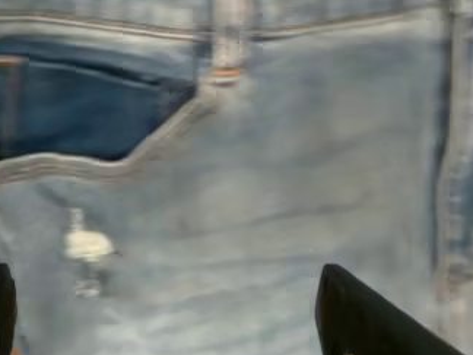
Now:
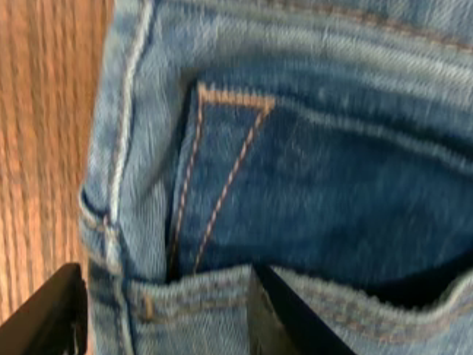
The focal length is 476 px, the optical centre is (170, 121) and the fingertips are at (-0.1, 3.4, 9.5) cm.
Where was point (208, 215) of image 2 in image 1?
[6, 126]
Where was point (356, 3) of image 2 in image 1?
[38, 8]
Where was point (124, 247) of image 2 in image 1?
out of view
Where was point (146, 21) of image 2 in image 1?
out of view
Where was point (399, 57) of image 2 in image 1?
[72, 29]
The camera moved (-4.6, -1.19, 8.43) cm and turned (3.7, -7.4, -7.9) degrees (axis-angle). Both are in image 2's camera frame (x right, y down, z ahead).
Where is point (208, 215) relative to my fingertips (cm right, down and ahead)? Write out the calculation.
Same point in image 1: (6, 126)
Lens distortion: small
Without the rotation = (6, 126) rotated by (-3.7, 7.4, 7.9) degrees = (71, 138)
Parallax in x = 71 - 208 = -137 px
Pixels from centre = 71 - 170 = -99 px
Depth = (focal length · move right - pixels from centre · move ahead) / parallax = (476 · (-4.6) - (-99) · 8.43) / (-137) = (-2189.6 - (-834.57)) / (-137) = -1355.03 / (-137) = 9.9 cm
Right of the camera = (x - centre x) · depth / focal length = (208 - 170) · 9.9 / 476 = 0.8 cm
Down from the camera = (y - centre y) · depth / focal length = (215 - 121) · 9.9 / 476 = 2.0 cm
From the fingertips = (right, down, depth) - fingertips = (0.8, 2.0, 9.9) - (-0.1, 3.4, 9.5) = (0.9, -1.4, 0.4) cm
Would the fingertips close on that exact spot? maybe
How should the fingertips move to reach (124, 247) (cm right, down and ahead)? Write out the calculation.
Same point in image 1: out of view, so can't triangulate
Estimated depth ≈ 10.3 cm
Right of the camera = (x - centre x) · depth / focal length = (124 - 170) · 10.3 / 476 = -1.0 cm
Down from the camera = (y - centre y) · depth / focal length = (247 - 121) · 10.3 / 476 = 2.7 cm
From the fingertips = (right, down, depth) - fingertips = (-1.0, 2.7, 10.3) - (-0.1, 3.4, 9.5) = (-0.9, -0.7, 0.8) cm
Would the fingertips close on that exact spot? maybe
